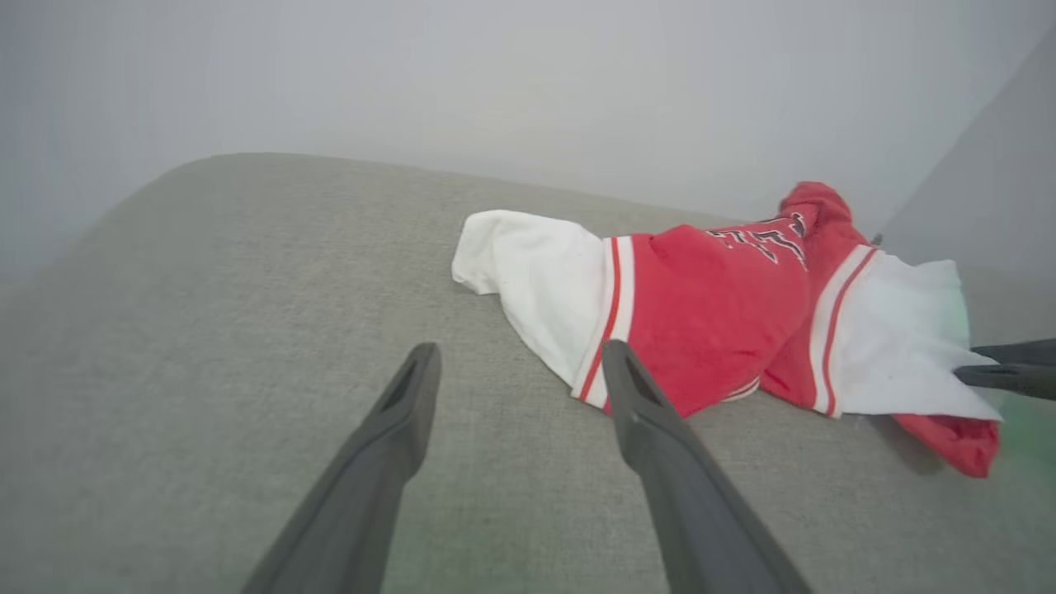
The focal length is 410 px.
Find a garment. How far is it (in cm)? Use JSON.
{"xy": [768, 304], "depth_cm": 23.2}
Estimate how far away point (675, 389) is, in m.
0.207
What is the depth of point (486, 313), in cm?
25.7
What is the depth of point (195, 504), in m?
0.164
